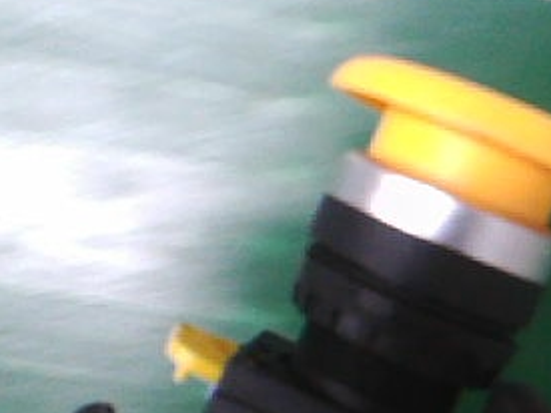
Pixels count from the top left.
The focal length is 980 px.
[request] I need to know: is point (153, 51) over 39 cm from the camera? Return JSON.
[reply] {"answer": false}
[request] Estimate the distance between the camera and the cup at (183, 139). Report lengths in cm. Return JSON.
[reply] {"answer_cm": null}
[request] Taking depth into account, what's the distance between point (37, 345) and point (55, 387) (cm)? Return JSON.
[reply] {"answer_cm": 0.9}
[request] Could you check if the button at (201, 353) is closer to the camera than 8 cm? Return JSON.
[reply] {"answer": false}
